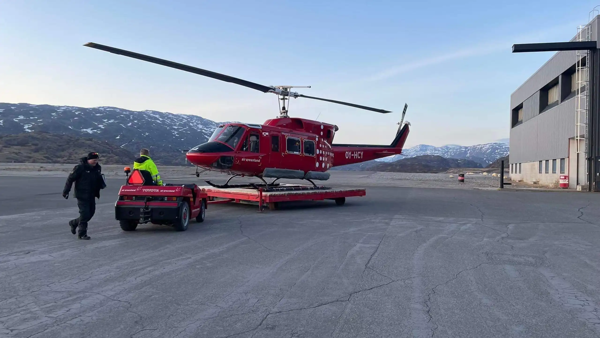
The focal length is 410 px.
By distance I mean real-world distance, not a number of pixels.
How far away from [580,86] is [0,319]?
33.1m

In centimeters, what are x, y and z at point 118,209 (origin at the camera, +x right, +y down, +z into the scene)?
(-394, 89, 902)

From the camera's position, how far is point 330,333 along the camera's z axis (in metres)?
3.86

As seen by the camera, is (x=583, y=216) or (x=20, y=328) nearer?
(x=20, y=328)

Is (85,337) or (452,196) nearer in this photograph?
(85,337)

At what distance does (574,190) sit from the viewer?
2761 centimetres

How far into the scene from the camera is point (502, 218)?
42.0 feet

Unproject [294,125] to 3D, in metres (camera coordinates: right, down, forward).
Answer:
(-0.20, -1.71, 16.30)

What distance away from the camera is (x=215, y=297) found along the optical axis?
191 inches

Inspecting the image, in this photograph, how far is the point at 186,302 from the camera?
4.64 meters

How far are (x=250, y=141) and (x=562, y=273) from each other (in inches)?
401

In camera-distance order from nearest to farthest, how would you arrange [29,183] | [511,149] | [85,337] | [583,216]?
[85,337], [583,216], [29,183], [511,149]

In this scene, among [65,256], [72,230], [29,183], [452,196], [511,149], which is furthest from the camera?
[511,149]

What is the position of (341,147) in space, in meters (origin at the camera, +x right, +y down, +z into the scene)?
(1.92, -1.00, 19.00)

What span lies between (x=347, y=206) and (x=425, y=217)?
4182 mm

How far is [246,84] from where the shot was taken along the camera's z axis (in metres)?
12.8

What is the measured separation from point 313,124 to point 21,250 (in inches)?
445

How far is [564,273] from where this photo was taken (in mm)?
6227

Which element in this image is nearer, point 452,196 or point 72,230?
point 72,230

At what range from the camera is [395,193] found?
23594 millimetres

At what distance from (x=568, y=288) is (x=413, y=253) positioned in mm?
2500

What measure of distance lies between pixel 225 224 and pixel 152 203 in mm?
2131

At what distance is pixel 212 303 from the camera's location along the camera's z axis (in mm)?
4629
